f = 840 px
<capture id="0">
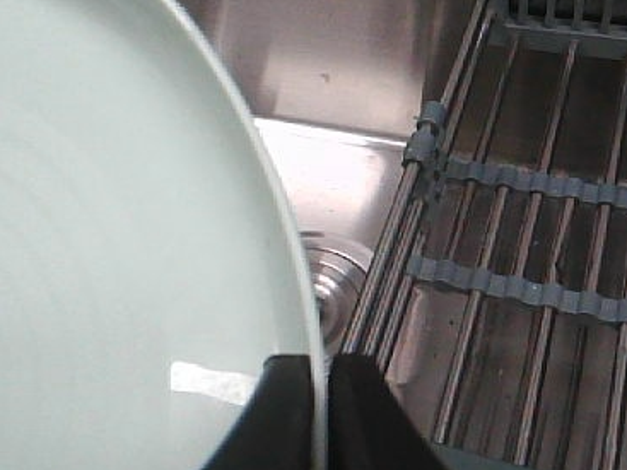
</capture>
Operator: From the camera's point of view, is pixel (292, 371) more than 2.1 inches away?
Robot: yes
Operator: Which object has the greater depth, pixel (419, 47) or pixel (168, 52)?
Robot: pixel (419, 47)
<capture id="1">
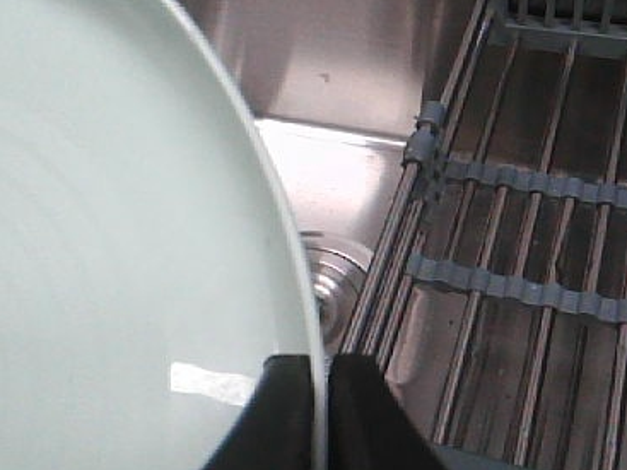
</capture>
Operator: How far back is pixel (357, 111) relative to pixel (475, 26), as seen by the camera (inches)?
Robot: 6.3
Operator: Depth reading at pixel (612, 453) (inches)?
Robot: 15.6
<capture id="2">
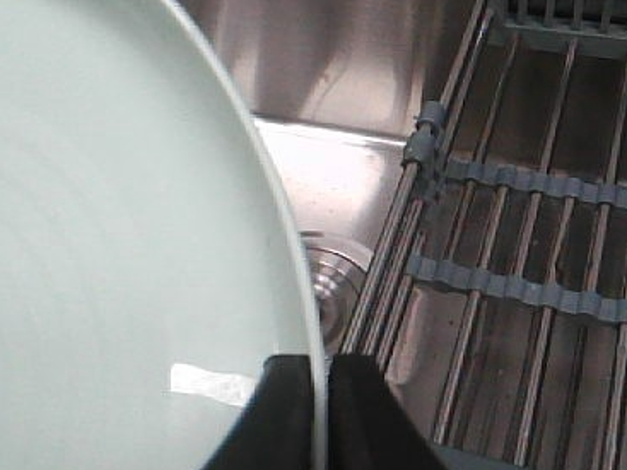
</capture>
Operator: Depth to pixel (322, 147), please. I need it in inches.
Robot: 24.9
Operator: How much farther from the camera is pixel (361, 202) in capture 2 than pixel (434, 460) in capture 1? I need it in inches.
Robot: 19.8
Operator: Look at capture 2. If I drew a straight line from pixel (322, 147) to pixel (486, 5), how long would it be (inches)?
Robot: 7.7
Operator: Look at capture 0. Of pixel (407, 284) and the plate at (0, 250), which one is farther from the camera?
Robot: pixel (407, 284)
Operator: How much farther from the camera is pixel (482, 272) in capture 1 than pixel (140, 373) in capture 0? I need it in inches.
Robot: 10.5
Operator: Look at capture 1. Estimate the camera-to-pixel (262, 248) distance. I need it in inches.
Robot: 6.0
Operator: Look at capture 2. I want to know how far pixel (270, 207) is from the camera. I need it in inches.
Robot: 5.8
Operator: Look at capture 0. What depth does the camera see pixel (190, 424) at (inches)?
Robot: 6.0
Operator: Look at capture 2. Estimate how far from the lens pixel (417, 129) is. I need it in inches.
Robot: 16.2
